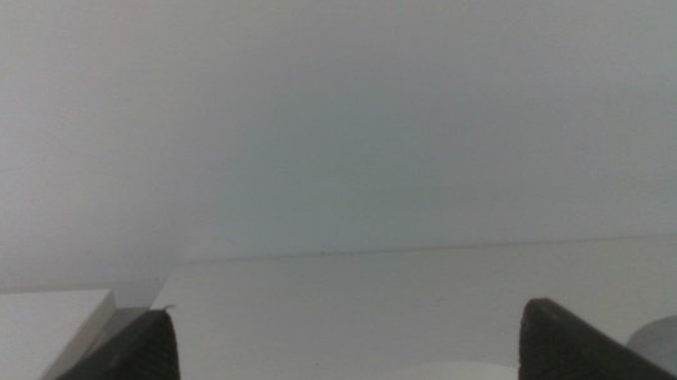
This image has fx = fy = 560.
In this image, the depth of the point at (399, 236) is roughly 25.7 in.
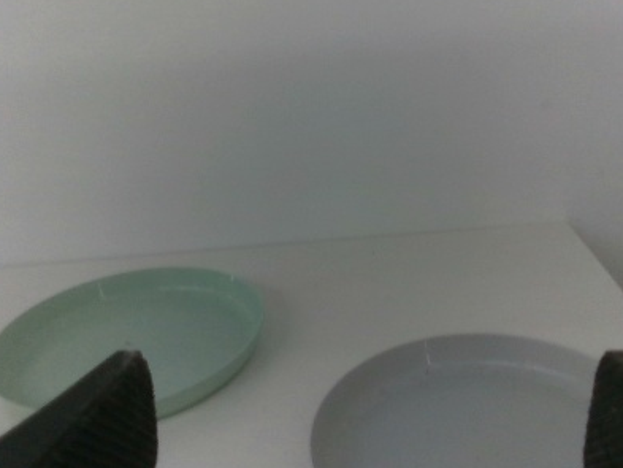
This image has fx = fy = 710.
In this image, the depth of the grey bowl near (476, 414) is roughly 16.5 in.
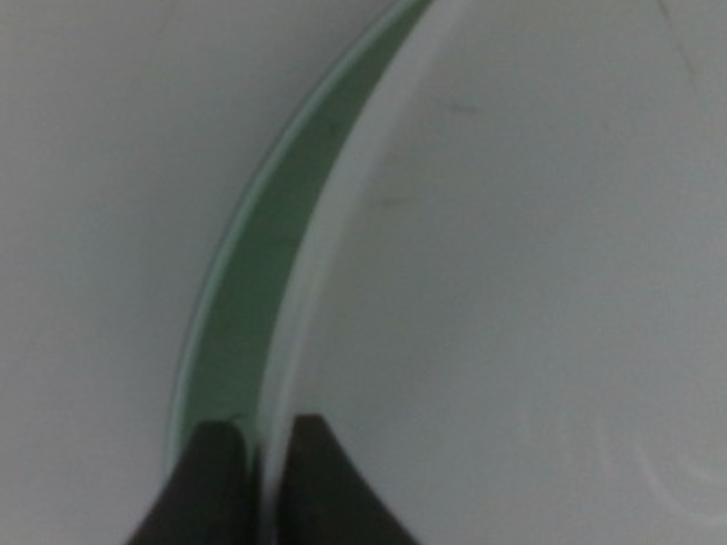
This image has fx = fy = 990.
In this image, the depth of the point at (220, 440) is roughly 4.3 in.
